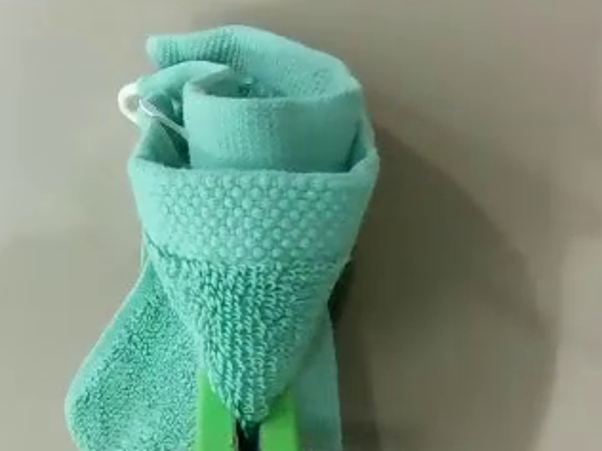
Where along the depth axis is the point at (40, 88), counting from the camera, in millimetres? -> The point at (40, 88) sits about 349 mm away.
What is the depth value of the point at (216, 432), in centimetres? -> About 12.2 cm.
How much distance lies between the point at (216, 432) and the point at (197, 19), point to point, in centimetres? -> They're about 19.8 cm apart.
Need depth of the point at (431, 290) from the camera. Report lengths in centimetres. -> 22.8 cm from the camera.
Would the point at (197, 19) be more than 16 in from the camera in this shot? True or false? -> False.
